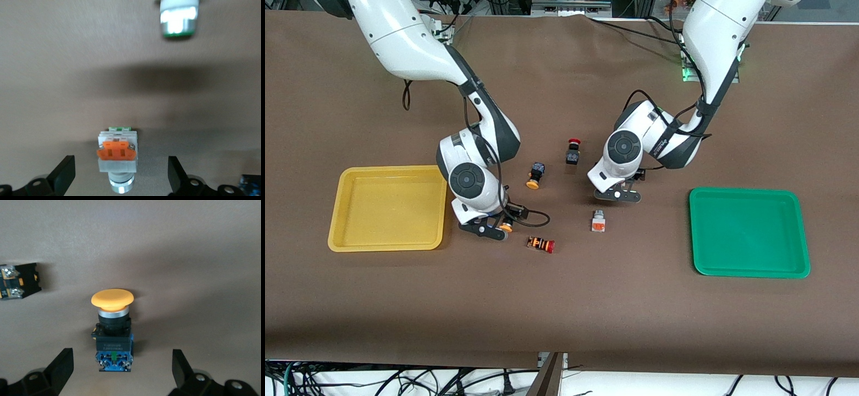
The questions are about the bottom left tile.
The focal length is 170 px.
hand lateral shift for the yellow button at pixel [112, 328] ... Left by 1 cm
